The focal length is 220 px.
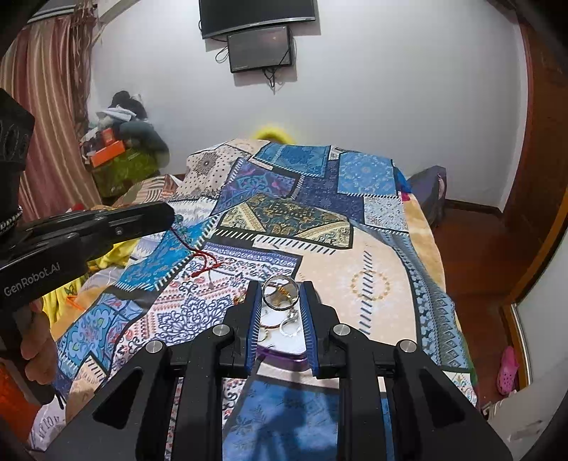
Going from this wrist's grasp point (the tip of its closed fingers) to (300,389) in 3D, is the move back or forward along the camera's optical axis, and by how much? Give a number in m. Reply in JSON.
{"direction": "forward", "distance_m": 0.040}

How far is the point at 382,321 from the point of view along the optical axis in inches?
8.52

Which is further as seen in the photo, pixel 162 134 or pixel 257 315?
pixel 162 134

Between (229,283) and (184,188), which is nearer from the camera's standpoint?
(229,283)

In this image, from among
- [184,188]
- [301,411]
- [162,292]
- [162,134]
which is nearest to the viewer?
[301,411]

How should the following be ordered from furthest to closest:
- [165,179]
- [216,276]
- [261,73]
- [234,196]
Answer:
[261,73] > [165,179] > [234,196] > [216,276]

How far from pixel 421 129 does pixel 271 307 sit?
5.004 feet

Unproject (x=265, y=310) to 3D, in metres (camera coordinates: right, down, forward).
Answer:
(-0.014, 0.089, 0.247)

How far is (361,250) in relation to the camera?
1.078 feet

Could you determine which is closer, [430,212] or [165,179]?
[165,179]

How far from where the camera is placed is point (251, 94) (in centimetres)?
123.2

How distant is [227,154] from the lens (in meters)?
0.679

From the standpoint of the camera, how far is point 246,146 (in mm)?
770

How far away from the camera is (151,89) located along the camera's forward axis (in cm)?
125.9

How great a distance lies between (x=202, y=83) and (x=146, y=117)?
1.984ft

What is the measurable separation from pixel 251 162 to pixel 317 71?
0.908m

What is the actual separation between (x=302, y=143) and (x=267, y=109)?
0.331 m

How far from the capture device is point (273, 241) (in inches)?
14.30

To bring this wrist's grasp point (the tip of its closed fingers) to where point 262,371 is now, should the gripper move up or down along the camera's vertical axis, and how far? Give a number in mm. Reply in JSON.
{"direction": "down", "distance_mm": 104}

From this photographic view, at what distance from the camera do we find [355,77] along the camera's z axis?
1025 millimetres

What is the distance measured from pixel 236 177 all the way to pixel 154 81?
1.465 meters

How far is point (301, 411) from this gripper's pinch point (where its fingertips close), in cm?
12.6

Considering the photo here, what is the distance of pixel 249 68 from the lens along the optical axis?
1.056 metres

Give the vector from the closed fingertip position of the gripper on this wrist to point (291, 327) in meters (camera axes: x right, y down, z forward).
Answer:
(0.015, 0.061, 0.088)

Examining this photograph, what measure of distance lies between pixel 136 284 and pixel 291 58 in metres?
1.357

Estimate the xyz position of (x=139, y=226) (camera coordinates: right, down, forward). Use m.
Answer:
(-0.079, -0.005, 0.109)

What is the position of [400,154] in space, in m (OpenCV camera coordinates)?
(0.851, -0.552, 1.269)
